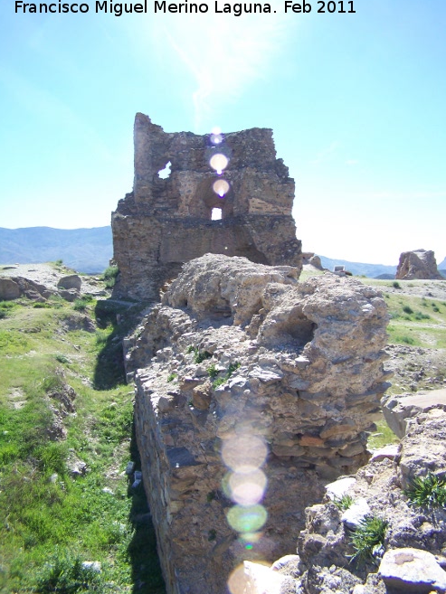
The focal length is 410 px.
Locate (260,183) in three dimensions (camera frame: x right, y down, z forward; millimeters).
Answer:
(1570, -4795, 17319)

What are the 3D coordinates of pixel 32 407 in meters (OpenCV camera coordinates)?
(-3.23, 1.87, 6.95)

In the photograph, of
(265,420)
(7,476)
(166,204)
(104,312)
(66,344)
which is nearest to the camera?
(265,420)

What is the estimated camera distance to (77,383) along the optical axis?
9318mm

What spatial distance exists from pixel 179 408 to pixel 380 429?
16.6ft

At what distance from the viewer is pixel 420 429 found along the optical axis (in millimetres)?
2503

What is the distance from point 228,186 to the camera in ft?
64.5

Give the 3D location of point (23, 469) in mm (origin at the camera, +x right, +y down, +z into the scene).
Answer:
(-2706, 2347, 5581)

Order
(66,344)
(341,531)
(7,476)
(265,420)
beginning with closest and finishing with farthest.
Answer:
1. (341,531)
2. (265,420)
3. (7,476)
4. (66,344)

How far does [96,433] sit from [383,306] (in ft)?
19.3

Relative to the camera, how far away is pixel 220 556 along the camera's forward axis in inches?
138

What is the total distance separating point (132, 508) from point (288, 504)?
296 centimetres

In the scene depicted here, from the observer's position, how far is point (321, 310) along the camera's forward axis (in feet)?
11.7

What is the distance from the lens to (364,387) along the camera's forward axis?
136 inches

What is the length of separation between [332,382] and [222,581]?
1.90 metres

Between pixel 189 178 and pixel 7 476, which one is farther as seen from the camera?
pixel 189 178

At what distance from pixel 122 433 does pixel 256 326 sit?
4.34 meters

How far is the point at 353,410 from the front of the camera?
343cm

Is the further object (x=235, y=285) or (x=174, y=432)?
(x=235, y=285)

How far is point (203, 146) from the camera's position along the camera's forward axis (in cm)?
2031

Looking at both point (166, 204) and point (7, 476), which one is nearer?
point (7, 476)

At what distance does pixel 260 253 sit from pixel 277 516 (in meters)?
14.1

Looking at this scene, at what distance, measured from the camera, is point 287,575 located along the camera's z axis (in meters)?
2.28
